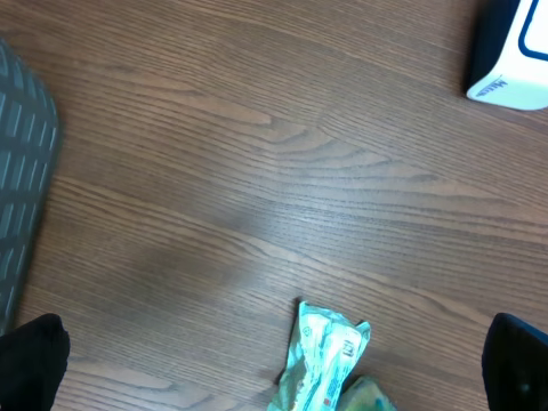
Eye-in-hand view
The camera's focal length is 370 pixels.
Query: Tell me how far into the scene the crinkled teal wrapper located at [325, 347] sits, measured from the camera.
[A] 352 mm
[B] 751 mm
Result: [A] 352 mm
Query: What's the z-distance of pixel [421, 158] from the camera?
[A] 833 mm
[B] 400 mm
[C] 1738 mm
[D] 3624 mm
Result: [B] 400 mm
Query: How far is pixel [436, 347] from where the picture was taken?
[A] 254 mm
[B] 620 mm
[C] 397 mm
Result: [C] 397 mm
